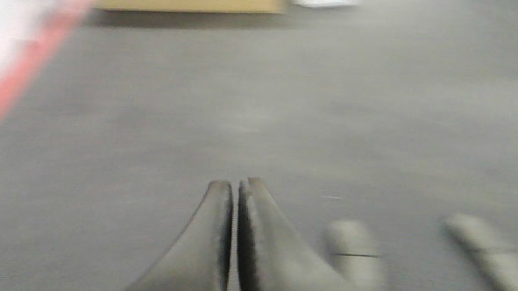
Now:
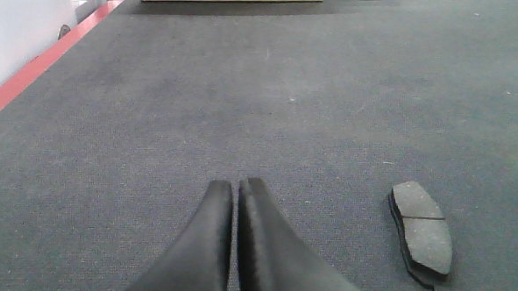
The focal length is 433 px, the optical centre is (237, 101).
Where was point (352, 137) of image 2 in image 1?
[303, 170]
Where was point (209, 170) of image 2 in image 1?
[178, 209]
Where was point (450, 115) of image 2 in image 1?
[385, 145]
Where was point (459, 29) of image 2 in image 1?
[399, 48]
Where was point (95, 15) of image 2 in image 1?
[55, 27]
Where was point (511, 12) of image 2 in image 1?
[446, 29]
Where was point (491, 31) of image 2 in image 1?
[427, 50]
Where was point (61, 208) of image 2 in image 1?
[46, 253]
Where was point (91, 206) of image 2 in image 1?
[73, 250]
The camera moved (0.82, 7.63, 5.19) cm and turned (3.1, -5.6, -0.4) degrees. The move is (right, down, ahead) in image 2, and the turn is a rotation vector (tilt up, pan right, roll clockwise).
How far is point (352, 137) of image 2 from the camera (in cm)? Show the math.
Match in image 1: (303, 170)
Lens distortion: small
Corrected for the turn = (303, 170) rotated by (-3.1, 5.6, 0.4) degrees = (347, 197)
Disparity in y = 197 - 137 = 60 px
Pixels from centre = 197 - 101 = 96 px
Depth = (focal length * move down - pixels from centre * move ahead) / disparity = (433 * 7.63 - 96 * 5.19) / 60 = (3303.79 - 498.24) / 60 = 2805.55 / 60 = 46.8 cm
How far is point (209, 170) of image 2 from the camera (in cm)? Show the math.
Match in image 1: (178, 209)
Lens distortion: small
Corrected for the turn = (178, 209) rotated by (-3.1, 5.6, 0.4) degrees = (219, 233)
Disparity in y = 233 - 170 = 63 px
Pixels from centre = 233 - 101 = 132 px
Depth = (focal length * move down - pixels from centre * move ahead) / disparity = (433 * 7.63 - 132 * 5.19) / 63 = (3303.79 - 685.08) / 63 = 2618.71 / 63 = 41.6 cm
